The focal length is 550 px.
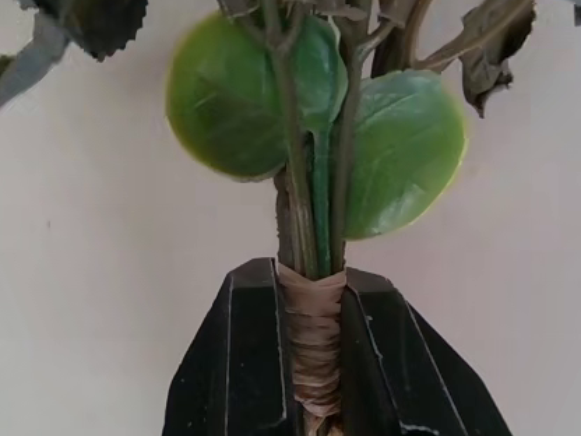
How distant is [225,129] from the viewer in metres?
0.083

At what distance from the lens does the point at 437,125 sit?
0.088 m

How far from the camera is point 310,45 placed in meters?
0.081

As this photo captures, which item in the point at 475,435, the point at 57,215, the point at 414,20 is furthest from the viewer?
the point at 57,215

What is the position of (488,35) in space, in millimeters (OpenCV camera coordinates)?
(36, -33, 103)

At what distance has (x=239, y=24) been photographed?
0.271ft

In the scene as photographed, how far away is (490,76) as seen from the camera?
0.109 meters

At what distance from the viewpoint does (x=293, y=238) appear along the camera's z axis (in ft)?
0.289

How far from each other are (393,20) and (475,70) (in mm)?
33

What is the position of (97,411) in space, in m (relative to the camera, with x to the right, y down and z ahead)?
(-0.049, 0.049, 0.137)

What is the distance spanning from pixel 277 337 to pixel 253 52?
4.2 cm

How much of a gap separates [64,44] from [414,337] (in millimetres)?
75

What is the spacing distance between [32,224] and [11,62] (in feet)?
0.177

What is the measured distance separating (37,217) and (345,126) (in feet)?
0.297

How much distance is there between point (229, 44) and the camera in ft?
0.271

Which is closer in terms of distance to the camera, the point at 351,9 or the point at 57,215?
the point at 351,9

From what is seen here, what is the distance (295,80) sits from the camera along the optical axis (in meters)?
0.081

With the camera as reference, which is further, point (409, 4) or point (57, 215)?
point (57, 215)

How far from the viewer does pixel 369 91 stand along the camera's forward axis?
8.6 cm

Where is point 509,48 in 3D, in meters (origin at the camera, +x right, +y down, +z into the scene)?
(0.041, -0.032, 0.107)

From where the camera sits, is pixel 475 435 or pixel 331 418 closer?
pixel 475 435

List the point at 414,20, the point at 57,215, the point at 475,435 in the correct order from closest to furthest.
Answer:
the point at 475,435, the point at 414,20, the point at 57,215
